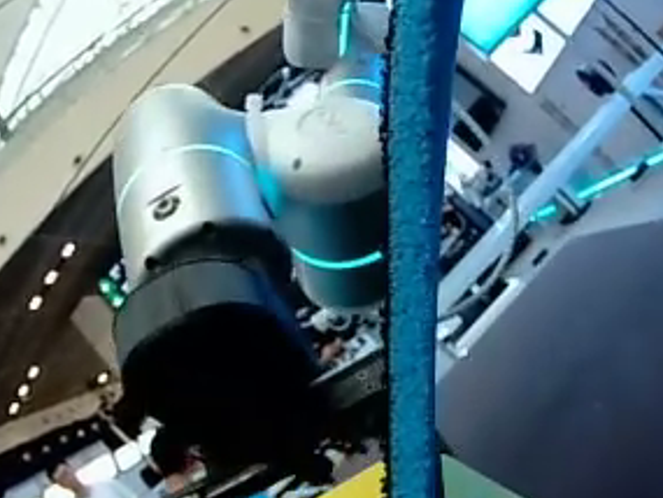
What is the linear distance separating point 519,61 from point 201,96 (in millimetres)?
4473

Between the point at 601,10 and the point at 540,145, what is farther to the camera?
the point at 540,145

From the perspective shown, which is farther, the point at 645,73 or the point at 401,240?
the point at 645,73

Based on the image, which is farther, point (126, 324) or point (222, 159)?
point (222, 159)

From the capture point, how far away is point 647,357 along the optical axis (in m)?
0.321

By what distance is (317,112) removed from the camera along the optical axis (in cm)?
34.2

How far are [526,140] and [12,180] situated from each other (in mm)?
5881

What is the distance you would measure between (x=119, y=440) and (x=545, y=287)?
7.544m

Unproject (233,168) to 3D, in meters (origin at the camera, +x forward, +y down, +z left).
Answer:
(0.291, -0.048, 0.060)

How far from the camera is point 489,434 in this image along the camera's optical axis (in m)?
0.491

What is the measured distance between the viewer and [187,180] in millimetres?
267

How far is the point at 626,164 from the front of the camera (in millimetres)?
3953

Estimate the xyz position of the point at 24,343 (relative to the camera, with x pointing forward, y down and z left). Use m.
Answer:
(6.103, 1.275, 4.563)

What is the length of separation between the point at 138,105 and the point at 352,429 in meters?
0.283

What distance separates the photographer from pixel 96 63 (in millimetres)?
4844

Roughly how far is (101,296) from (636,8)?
678.8 centimetres

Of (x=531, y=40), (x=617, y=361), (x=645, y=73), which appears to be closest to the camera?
(x=617, y=361)

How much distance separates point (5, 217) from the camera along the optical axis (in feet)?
16.549

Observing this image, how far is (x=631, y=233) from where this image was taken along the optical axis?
574 mm

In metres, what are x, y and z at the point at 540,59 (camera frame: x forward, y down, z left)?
(3.858, -1.719, -1.792)

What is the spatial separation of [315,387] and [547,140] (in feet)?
16.637

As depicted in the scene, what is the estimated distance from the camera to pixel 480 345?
2.807 ft

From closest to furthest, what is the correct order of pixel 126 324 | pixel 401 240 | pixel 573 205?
pixel 401 240
pixel 126 324
pixel 573 205
